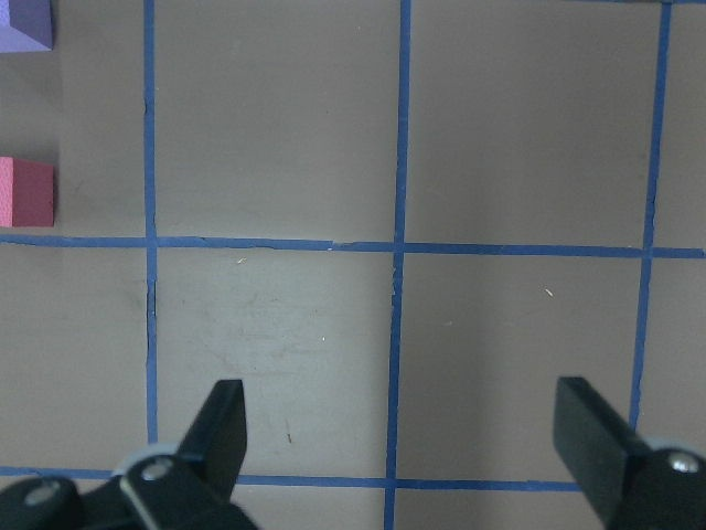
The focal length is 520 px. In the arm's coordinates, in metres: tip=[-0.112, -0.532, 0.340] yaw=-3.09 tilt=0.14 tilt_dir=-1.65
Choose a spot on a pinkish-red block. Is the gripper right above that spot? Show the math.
Pinkish-red block: at (28, 193)
Where the gripper would land: (376, 278)
Gap right in the image ≈ -0.313 m
Gap up in the image ≈ 0.084 m
Image right, in the arm's axes = (cos(yaw), sin(yaw)) = (cos(-3.09), sin(-3.09)) = (-0.999, -0.052)
Image up, in the arm's axes = (-sin(yaw), cos(yaw)) = (0.052, -0.999)
Move = gap right × image right + gap up × image up = -0.313 × (-0.999, -0.052) + 0.084 × (0.052, -0.999) = (0.317, -0.068) m
Target = tip + move = (-0.112, -0.532) + (0.317, -0.068) = (0.205, -0.600) m
Distance to move = √(0.317² + (-0.068)²) = 0.324 m
Lined up (within 0.02 m)? 0.324 ≥ 0.02, so no
